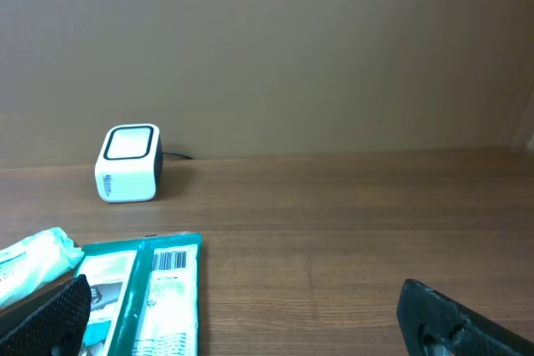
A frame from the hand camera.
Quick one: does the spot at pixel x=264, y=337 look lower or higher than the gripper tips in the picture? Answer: lower
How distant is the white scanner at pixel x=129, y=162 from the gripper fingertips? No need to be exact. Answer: 425 millimetres
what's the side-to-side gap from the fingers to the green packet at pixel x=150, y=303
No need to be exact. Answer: left: 87 millimetres
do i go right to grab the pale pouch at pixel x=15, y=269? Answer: nope
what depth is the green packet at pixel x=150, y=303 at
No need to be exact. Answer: 294 millimetres
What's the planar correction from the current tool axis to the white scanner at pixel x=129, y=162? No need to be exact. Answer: left: 175 millimetres, then down: 108 millimetres
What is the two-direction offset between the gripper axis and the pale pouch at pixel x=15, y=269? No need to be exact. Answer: left: 239 millimetres, then down: 153 millimetres
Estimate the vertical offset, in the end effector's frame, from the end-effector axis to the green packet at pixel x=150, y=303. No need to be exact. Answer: down: 156 millimetres
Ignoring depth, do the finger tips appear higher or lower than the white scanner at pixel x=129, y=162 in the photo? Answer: lower
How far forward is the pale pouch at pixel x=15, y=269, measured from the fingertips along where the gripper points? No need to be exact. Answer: 187 millimetres
